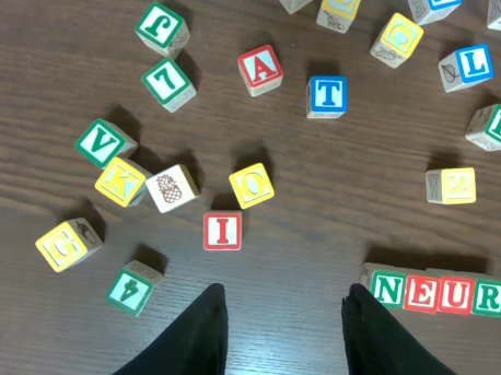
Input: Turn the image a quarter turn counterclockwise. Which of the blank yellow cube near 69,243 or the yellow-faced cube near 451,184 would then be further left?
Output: the yellow-faced cube
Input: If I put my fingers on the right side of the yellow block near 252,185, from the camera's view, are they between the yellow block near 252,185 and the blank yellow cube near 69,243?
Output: no
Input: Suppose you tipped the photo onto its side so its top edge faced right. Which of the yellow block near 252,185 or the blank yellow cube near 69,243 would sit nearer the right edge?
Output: the yellow block
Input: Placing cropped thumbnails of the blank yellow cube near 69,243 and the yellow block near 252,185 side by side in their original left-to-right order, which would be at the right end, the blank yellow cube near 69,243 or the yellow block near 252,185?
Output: the yellow block
